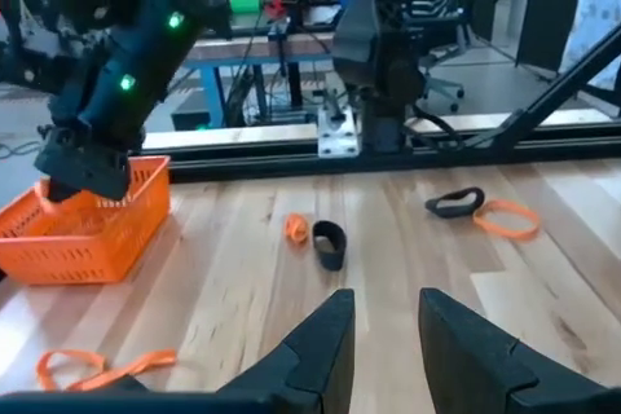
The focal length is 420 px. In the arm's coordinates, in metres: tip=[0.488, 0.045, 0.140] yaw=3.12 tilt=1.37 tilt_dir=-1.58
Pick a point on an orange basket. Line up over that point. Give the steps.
Orange basket: pixel (79, 245)
Spot straight below the gripper: below the picture
Error right in the picture ≈ -0.230 m
Error up in the picture ≈ 0.189 m
Picture right, in the arm's axes = (cos(yaw), sin(yaw)) = (cos(3.12), sin(3.12)) = (-1.000, 0.022)
Picture up, in the arm's axes = (-sin(yaw), cos(yaw)) = (-0.022, -1.000)
Move = error right × picture right + error up × picture up = -0.230 × (-1.000, 0.022) + 0.189 × (-0.022, -1.000) = (0.226, -0.194) m
New position = tip + move = (0.488, 0.045) + (0.226, -0.194) = (0.714, -0.149) m
Length of the move = √(0.226² + (-0.194)²) = 0.298 m
Lined up before the move (within 0.02 m)? 0.298 ≥ 0.02, so no
